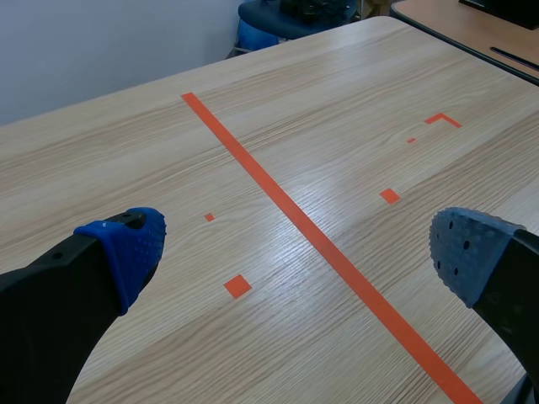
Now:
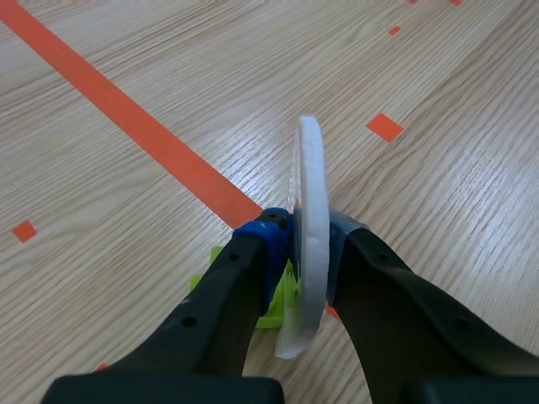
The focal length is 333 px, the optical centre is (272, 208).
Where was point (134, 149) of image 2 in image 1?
[258, 188]
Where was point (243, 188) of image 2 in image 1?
[308, 215]
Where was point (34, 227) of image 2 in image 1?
[213, 216]
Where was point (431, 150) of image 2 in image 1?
[414, 211]
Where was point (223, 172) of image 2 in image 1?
[299, 206]
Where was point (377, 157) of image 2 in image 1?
[381, 211]
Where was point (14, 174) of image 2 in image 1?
[205, 192]
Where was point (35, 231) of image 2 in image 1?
[214, 218]
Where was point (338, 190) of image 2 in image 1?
[356, 223]
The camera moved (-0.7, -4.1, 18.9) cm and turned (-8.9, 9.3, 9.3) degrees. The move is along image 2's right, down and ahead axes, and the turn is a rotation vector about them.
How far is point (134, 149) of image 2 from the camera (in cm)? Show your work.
In image 1: (258, 188)
Lens distortion: small
Without the rotation = (258, 188) rotated by (8.9, -9.3, -9.3) degrees = (195, 141)
Shift in x = 195 - 134 = 61 px
Pixels from centre = 195 - 272 = -77 px
Depth = (focal length × move right - pixels from centre × move ahead) / shift = (333 × (-0.7) - (-77) × 18.9) / 61 = (-233.1 - (-1455.3)) / 61 = 1222.2 / 61 = 20.0 cm
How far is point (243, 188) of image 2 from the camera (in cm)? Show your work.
In image 1: (308, 215)
Lens distortion: small
Without the rotation = (308, 215) rotated by (8.9, -9.3, -9.3) degrees = (250, 162)
Shift in y = 162 - 188 = -26 px
Pixels from centre = 162 - 208 = -46 px
Depth = (focal length × move down - pixels from centre × move ahead) / shift = (333 × (-4.1) - (-46) × 18.9) / (-26) = (-1365.3 - (-869.4)) / (-26) = -495.9 / (-26) = 19.1 cm
